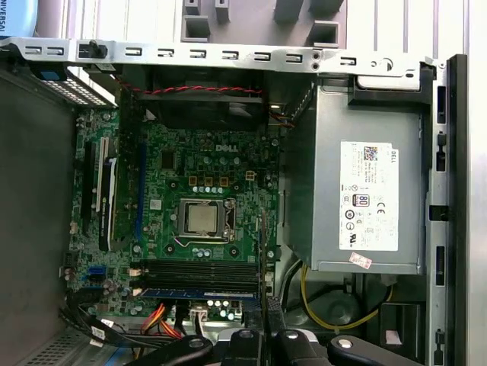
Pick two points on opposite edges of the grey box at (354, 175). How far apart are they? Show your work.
Physical size ≈ 11.8 cm
Opposite edges: (353, 272), (356, 108)
Size in the image = √((356 - 353)² + (272 - 108)²) = 164 px
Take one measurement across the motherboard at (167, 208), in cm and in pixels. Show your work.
Physical size ≈ 24.2 cm
Opposite edges: (73, 200), (277, 218)
Size in the image = √((277 - 73)² + (218 - 200)²) = 205 px
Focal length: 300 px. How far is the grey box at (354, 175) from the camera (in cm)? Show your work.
Distance = focal length × physical size / size in the image = 300 × 11.8 / 164 = 21.6 cm
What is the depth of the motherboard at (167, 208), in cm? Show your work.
Distance = focal length × physical size / size in the image = 300 × 24.2 / 205 = 35.4 cm
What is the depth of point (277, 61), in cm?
20.7
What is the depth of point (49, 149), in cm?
31.6
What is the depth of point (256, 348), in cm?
9.8
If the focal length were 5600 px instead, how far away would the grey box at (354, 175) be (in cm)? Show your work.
Distance = focal length × physical size / size in the image = 5600 × 11.8 / 164 = 402.9 cm
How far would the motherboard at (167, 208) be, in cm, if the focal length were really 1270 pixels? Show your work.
Distance = focal length × physical size / size in the image = 1270 × 24.2 / 205 = 149.9 cm
